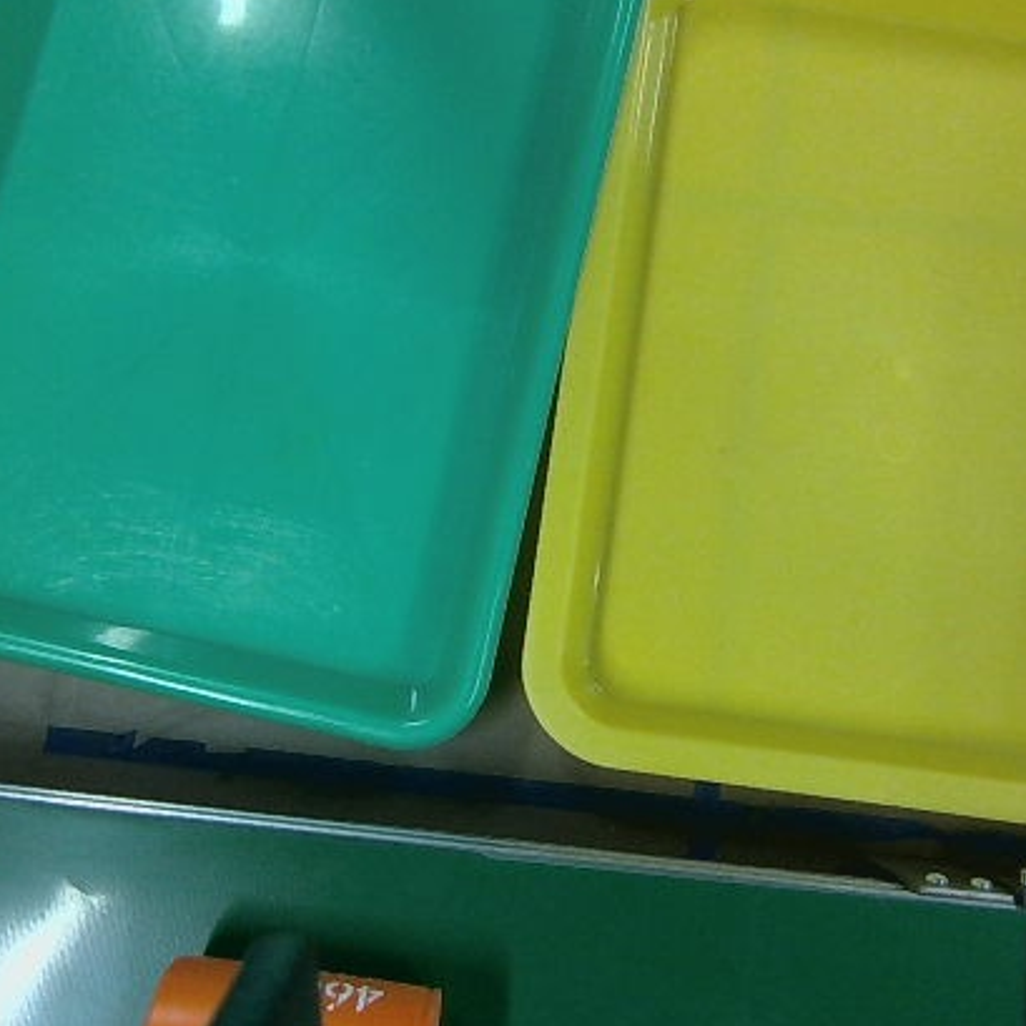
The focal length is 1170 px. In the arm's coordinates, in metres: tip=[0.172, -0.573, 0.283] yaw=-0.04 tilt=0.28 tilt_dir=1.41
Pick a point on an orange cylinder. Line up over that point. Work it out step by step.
Orange cylinder: at (382, 1024)
Going straight down, the gripper lands at: (592, 811)
Gap right in the image ≈ -0.065 m
Gap up in the image ≈ -0.053 m
Image right, in the arm's axes = (cos(yaw), sin(yaw)) = (cos(-0.04), sin(-0.04)) = (0.999, -0.040)
Image up, in the arm's axes = (-sin(yaw), cos(yaw)) = (0.040, 0.999)
Move = gap right × image right + gap up × image up = -0.065 × (0.999, -0.040) + (-0.053) × (0.040, 0.999) = (-0.067, -0.050) m
Goal = tip + move = (0.172, -0.573) + (-0.067, -0.050) = (0.105, -0.623) m
Length of the move = √((-0.067)² + (-0.050)²) = 0.084 m
Lined up already (within 0.02 m)? 0.084 ≥ 0.02, so no
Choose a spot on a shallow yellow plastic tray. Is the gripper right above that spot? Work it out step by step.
Shallow yellow plastic tray: at (906, 490)
Going straight down, the gripper lands at: (592, 811)
Gap right in the image ≈ 0.122 m
Gap up in the image ≈ 0.118 m
Image right, in the arm's axes = (cos(yaw), sin(yaw)) = (cos(-0.04), sin(-0.04)) = (0.999, -0.040)
Image up, in the arm's axes = (-sin(yaw), cos(yaw)) = (0.040, 0.999)
Move = gap right × image right + gap up × image up = 0.122 × (0.999, -0.040) + 0.118 × (0.040, 0.999) = (0.127, 0.113) m
Goal = tip + move = (0.172, -0.573) + (0.127, 0.113) = (0.299, -0.460) m
Length of the move = √(0.127² + 0.113²) = 0.170 m
Lined up (within 0.02 m)? 0.170 ≥ 0.02, so no
